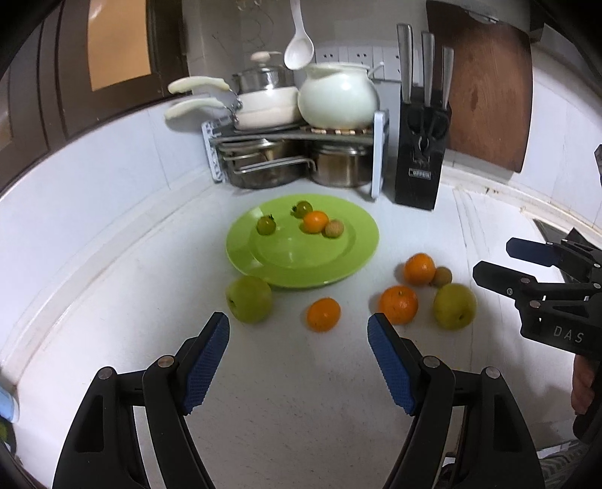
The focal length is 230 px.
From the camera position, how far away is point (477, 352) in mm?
177

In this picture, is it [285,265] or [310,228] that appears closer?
[285,265]

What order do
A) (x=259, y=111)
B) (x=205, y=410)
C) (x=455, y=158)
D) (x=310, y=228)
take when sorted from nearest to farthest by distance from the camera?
(x=205, y=410) < (x=310, y=228) < (x=259, y=111) < (x=455, y=158)

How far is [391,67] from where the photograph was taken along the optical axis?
0.374m

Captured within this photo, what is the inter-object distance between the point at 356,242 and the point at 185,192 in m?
0.407

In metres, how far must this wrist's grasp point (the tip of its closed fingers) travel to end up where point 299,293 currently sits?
0.140

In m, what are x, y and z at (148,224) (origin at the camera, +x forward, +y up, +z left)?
(0.412, 0.066, 0.318)

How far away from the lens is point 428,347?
196 mm

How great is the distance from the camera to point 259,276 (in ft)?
0.887

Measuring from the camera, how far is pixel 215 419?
0.160 meters

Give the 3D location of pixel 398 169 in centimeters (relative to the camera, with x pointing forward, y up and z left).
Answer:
(37.5, 15.7, -18.2)

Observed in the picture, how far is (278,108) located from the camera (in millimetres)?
404

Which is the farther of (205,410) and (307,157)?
(307,157)

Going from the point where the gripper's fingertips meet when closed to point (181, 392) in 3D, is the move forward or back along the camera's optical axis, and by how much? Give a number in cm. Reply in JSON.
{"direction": "back", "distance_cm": 7.0}

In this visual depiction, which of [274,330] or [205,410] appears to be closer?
[205,410]

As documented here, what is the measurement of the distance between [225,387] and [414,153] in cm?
43.9

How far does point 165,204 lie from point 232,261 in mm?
284

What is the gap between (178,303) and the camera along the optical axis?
0.269m

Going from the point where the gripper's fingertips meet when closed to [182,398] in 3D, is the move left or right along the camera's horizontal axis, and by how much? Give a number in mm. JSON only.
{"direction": "left", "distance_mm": 38}

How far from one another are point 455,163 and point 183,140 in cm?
66.6

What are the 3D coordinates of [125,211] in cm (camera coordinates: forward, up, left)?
(36.9, 8.8, 35.1)

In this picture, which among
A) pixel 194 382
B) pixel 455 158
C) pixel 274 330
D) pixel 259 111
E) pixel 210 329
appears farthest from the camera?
pixel 455 158

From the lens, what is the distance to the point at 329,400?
0.172 metres

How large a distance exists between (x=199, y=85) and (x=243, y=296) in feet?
1.425

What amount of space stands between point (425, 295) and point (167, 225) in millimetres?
476

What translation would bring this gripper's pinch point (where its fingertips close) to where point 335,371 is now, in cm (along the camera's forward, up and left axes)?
(6.3, -7.2, -3.4)

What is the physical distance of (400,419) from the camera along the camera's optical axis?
148 mm
